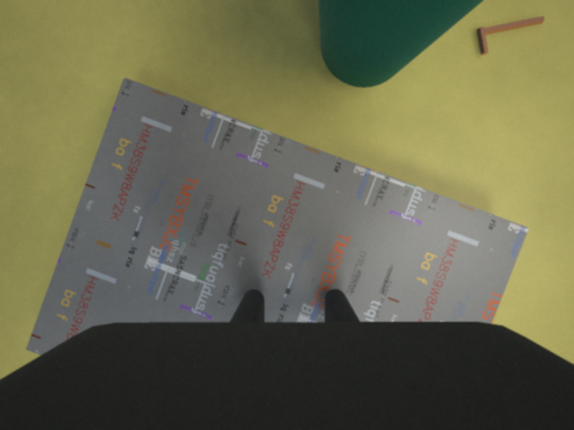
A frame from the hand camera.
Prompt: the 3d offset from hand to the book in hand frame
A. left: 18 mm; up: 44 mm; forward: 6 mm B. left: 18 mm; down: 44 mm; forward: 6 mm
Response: A

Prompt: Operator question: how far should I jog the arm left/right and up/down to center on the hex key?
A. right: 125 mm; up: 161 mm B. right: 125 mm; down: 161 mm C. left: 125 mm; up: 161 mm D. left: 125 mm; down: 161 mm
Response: A

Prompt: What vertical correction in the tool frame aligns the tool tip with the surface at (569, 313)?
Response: down: 12 mm

